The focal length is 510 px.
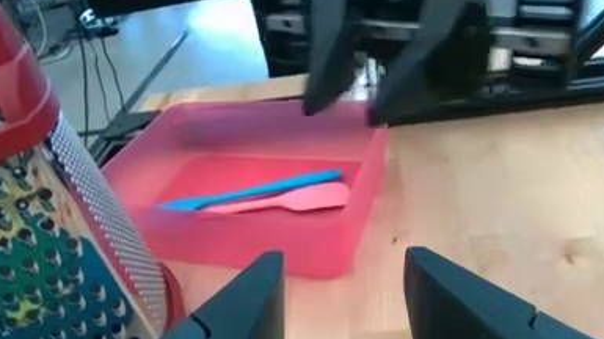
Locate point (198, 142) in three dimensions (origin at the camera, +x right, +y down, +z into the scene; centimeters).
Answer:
(-12.4, -3.3, 60.7)

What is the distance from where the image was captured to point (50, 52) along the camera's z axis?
12.458ft

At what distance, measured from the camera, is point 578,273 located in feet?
1.20

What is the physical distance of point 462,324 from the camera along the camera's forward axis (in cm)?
7.7

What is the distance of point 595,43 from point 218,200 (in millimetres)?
412

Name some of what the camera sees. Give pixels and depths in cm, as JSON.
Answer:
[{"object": "pink utensil", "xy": [314, 198], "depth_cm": 48.9}]

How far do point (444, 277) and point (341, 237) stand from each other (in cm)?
30.1

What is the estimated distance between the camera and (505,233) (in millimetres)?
411

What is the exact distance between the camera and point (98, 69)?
322.6 cm

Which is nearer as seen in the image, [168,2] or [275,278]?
[275,278]

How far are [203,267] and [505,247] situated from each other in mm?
250

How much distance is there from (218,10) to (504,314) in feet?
14.28

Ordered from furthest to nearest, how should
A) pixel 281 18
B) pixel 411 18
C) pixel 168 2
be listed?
pixel 168 2 > pixel 281 18 > pixel 411 18

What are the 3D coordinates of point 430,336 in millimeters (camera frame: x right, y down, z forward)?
(23, 30, 91)

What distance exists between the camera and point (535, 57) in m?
0.25

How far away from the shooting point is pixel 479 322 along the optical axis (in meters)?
0.07

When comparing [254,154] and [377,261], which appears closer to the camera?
[377,261]

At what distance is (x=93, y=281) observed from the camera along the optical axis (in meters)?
0.29
